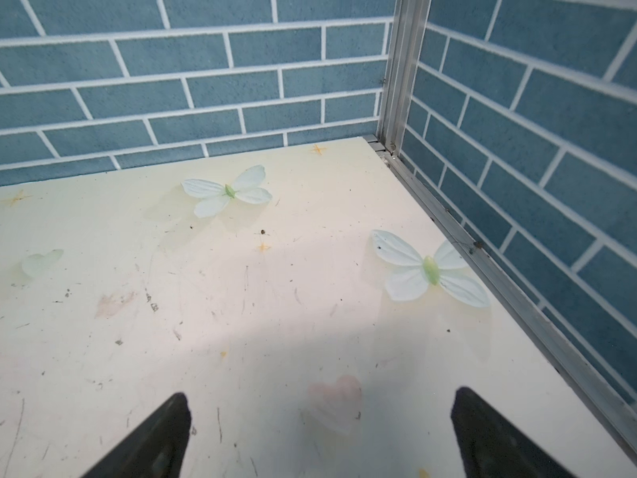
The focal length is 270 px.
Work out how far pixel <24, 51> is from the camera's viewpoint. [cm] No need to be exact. Maybe 30cm.
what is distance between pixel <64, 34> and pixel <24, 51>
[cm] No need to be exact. Looks like 5cm.
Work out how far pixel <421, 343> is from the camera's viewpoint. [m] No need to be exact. 0.20m from the camera.
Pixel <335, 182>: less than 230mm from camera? no
